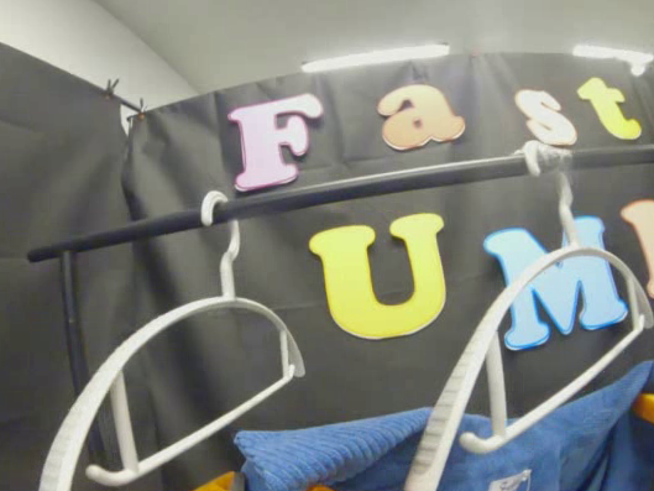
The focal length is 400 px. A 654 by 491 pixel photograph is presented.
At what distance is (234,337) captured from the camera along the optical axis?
971 mm

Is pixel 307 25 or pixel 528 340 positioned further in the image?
pixel 307 25

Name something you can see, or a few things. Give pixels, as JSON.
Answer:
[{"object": "blue garment", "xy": [507, 460]}]

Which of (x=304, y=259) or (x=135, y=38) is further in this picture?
(x=135, y=38)

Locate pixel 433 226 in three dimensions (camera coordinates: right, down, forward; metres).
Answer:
(0.272, -0.055, 0.981)

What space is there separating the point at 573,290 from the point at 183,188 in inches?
43.84

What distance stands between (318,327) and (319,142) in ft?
1.920

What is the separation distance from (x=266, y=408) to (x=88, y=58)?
178.8 cm

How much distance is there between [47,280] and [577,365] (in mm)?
1301

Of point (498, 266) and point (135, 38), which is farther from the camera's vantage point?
point (135, 38)

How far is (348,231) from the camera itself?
3.330 ft

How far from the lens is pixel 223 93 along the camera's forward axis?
1221 millimetres

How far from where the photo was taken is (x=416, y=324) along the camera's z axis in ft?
3.019

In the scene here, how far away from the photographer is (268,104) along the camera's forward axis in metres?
1.166

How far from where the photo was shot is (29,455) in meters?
0.549

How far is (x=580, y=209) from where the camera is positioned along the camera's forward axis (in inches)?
33.50

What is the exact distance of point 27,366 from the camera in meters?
0.639

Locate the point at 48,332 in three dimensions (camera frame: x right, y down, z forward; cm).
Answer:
(-63.2, 22.5, 72.5)
